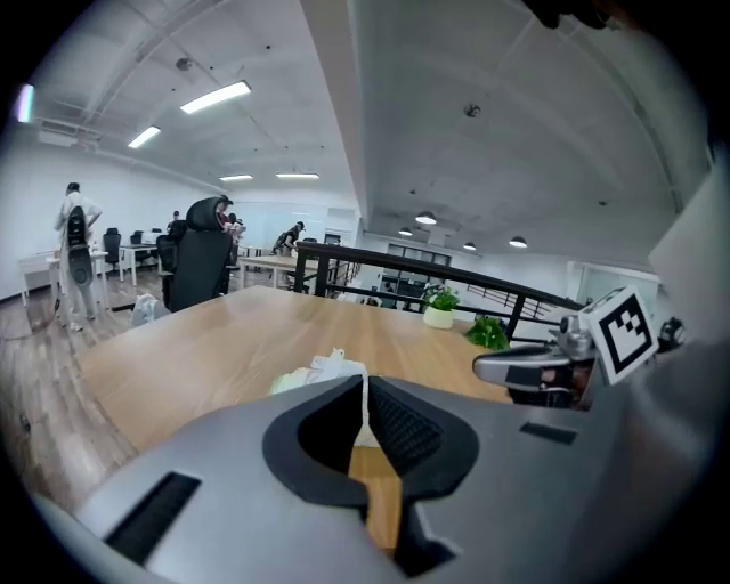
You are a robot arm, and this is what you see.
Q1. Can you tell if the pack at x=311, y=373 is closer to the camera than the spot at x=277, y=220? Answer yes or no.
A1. Yes

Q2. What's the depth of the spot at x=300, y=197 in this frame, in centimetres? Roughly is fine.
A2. 491

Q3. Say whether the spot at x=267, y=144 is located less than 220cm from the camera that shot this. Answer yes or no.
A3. No

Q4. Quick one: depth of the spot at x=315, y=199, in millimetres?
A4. 4904

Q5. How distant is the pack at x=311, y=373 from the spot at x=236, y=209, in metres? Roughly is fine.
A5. 6.64

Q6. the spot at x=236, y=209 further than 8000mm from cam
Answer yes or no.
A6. No

